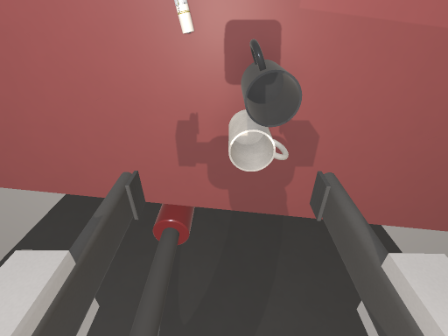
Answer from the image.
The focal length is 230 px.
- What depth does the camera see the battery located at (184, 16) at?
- 345 mm.
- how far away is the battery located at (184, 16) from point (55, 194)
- 1715 mm.
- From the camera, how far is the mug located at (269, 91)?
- 412 mm.
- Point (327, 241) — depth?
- 779 mm.
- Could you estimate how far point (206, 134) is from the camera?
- 460 mm.
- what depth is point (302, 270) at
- 674 mm.
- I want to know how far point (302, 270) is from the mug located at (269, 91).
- 522 mm.
